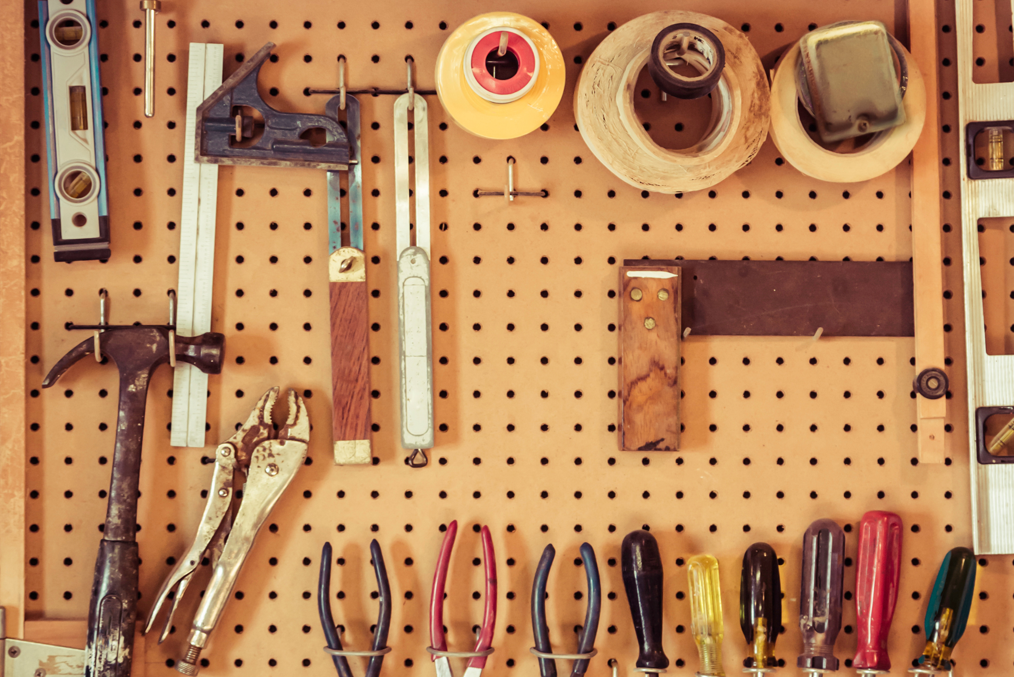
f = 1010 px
(1) Distance of the metal straight edge ruler near [195, 252] from camera < 20 in? True or false?
Solution: false
(2) Distance of the red tape spool core from camera < 40 in? True or false?
Solution: true
(3) Distance of the yellow tape roll near [629, 131] from camera < 13 in? True or false?
Solution: false
(4) Distance of the spot at [890, 304] from camera < 78 in? True or false?
Solution: true
(5) Distance of the spot at [959, 138] from camera < 70 in? True or false?
Solution: true
